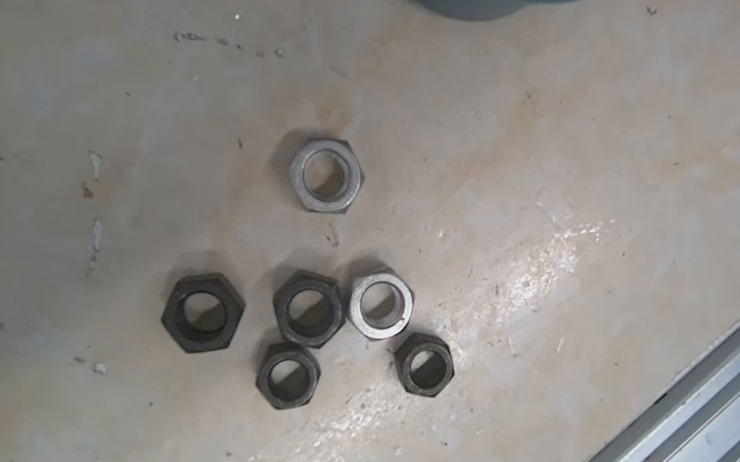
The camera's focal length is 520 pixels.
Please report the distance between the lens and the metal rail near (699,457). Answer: 0.234 m.
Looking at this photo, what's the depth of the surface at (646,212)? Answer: 0.218 m.
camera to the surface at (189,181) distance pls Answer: 0.185 m.
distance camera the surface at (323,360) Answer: 0.198 m.
